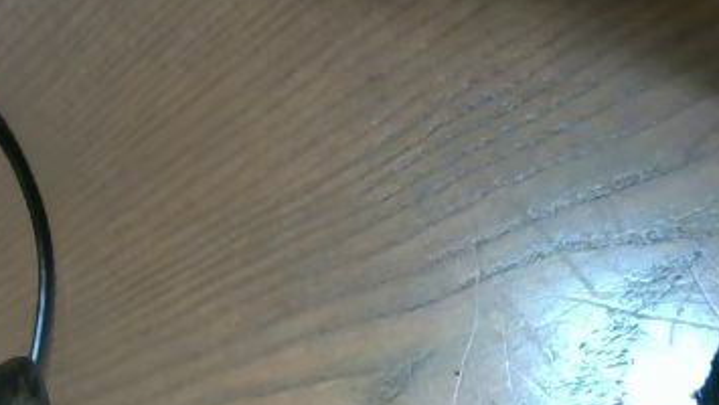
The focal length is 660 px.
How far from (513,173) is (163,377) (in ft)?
0.49

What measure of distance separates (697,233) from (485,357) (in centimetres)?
6.6

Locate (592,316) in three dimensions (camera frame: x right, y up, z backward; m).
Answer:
(0.061, -0.030, -0.172)

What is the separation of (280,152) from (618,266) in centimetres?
10.0

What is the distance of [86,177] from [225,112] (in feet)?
0.22

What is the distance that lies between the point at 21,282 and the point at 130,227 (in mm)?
67

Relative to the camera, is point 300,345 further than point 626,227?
Yes

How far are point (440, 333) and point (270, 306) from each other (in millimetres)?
57

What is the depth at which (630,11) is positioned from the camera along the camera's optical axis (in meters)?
0.15

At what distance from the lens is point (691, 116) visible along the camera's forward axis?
15.1 centimetres

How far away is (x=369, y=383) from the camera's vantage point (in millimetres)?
206

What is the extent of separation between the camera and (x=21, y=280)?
26.2cm

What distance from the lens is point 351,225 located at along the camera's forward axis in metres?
0.20

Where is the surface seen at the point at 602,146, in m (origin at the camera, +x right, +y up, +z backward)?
(0.060, 0.014, -0.161)

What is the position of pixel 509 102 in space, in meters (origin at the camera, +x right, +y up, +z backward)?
(0.038, 0.026, -0.167)

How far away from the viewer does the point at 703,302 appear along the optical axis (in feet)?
0.53

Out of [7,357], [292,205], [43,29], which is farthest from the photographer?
[7,357]

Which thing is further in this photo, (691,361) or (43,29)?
(43,29)

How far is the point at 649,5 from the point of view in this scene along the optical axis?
149mm

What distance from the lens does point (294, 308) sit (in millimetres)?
211

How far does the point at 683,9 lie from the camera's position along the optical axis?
146mm

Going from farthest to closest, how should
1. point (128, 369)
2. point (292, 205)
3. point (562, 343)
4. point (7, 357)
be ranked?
point (7, 357) > point (128, 369) > point (292, 205) > point (562, 343)

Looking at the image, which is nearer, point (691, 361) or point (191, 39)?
point (691, 361)
